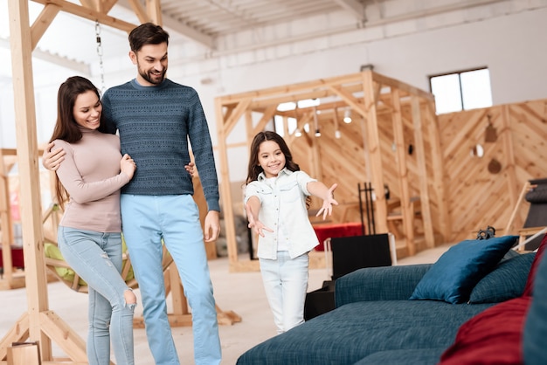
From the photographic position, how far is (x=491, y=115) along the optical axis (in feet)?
35.7

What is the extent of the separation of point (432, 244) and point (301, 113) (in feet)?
10.6

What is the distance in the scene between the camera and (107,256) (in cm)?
302

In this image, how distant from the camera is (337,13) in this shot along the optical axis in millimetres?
12797

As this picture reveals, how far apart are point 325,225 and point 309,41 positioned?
4.30 m

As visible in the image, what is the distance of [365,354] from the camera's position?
2.39 meters

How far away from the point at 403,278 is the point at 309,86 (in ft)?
19.8

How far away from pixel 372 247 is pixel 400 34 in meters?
7.80

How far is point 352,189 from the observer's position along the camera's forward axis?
12.4m

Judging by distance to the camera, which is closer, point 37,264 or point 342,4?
point 37,264

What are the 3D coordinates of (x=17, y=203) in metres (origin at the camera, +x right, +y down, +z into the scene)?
(-6.01, 0.48, 16.06)

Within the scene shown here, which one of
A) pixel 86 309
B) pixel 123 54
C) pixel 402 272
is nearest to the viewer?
pixel 402 272

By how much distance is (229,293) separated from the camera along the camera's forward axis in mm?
7367

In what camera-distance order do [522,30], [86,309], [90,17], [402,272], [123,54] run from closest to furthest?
[402,272]
[90,17]
[86,309]
[522,30]
[123,54]

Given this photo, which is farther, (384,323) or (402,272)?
(402,272)

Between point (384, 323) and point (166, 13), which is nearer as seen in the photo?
point (384, 323)

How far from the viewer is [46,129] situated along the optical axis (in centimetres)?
1527

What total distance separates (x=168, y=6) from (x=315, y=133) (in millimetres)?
3649

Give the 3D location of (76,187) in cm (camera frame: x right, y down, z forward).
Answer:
(-86, 2, 298)

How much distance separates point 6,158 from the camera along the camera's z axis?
13.5 m

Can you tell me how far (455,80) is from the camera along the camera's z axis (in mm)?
12078

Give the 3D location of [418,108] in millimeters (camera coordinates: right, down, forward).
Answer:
(2267, -1150, 10688)

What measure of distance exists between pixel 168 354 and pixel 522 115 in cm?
895
